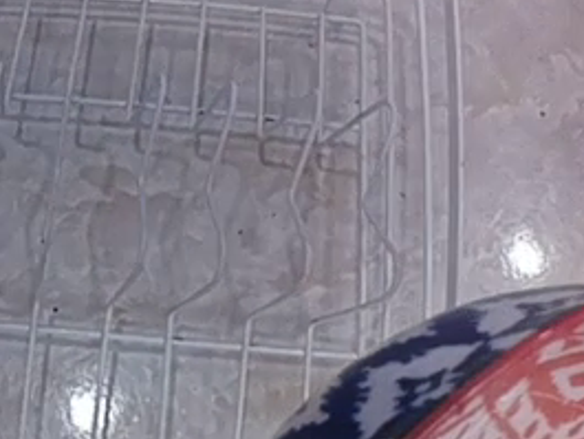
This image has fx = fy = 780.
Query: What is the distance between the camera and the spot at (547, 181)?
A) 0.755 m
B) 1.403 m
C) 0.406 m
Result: C)
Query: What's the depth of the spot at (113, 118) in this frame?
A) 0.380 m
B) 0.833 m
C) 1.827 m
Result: A)
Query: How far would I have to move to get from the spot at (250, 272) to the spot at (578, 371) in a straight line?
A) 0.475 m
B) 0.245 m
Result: B)
